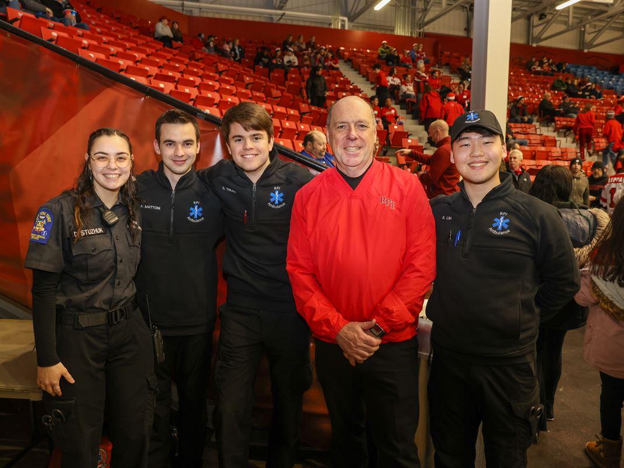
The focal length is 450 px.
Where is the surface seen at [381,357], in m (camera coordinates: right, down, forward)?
(0.27, 0.49, 1.76)

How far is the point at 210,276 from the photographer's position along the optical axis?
6.96 ft

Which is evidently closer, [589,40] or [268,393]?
[268,393]

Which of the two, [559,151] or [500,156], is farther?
[559,151]

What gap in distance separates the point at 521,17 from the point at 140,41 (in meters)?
18.4

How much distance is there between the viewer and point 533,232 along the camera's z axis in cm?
167

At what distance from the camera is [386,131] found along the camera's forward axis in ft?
30.6

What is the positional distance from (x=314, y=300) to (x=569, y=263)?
38.4 inches

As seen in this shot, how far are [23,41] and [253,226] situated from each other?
6.71ft

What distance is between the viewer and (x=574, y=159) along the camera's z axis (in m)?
6.13

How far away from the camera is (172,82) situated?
7624mm

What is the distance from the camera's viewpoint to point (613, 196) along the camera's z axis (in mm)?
5988

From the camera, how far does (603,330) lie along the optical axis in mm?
2295

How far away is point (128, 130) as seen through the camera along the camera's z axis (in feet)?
8.62

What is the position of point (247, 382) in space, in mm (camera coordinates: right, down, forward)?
(-293, 674, 2026)

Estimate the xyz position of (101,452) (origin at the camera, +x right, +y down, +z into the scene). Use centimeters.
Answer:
(-98, 102, 207)

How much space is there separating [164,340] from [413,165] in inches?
268

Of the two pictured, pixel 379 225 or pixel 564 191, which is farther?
pixel 564 191

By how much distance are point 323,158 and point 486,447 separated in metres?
2.89

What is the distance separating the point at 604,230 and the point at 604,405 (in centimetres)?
94

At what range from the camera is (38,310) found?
164 cm

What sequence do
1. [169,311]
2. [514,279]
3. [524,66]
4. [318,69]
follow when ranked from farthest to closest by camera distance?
[524,66]
[318,69]
[169,311]
[514,279]

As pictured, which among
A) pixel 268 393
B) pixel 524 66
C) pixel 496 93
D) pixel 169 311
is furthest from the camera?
pixel 524 66
